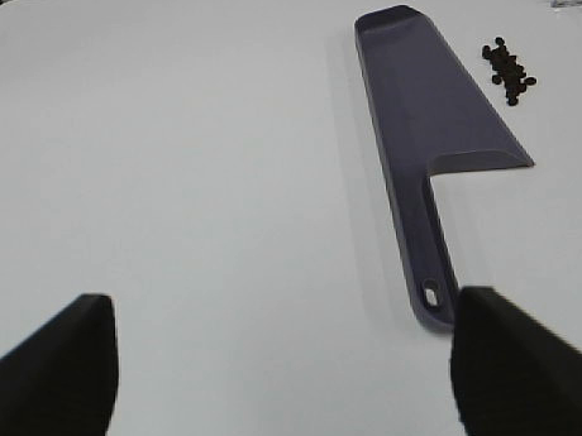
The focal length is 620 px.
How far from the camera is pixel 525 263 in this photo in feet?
1.387

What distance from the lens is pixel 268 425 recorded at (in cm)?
36.3

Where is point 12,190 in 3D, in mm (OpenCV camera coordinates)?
(-211, -21, 471)

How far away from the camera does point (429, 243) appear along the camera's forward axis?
1.412 ft

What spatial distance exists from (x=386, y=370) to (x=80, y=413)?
0.978 feet

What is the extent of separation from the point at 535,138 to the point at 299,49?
8.54 inches

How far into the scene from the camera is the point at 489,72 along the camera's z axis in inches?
21.14

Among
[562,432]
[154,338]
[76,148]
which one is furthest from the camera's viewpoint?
[76,148]

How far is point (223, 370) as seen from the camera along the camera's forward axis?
15.09 inches

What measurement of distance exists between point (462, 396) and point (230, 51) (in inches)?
19.23

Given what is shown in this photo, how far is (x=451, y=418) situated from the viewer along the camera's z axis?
1.192ft

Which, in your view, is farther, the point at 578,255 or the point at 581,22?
the point at 581,22

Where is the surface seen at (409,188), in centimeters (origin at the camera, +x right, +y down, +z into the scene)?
(8.7, -2.2, 46.1)

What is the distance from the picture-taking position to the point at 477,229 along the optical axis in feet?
1.443

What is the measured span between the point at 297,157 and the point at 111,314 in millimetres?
371

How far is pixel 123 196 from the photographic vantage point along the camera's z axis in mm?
465

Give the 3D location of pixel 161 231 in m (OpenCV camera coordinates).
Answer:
(-0.092, 0.010, 0.445)

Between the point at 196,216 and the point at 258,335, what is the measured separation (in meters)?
0.104

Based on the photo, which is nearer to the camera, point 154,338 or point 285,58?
point 154,338

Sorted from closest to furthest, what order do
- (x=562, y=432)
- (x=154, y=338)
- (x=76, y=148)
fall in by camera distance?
(x=562, y=432), (x=154, y=338), (x=76, y=148)

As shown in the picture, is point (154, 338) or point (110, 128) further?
point (110, 128)

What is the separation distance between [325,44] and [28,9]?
30.0cm

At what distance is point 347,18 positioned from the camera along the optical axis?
0.588 meters
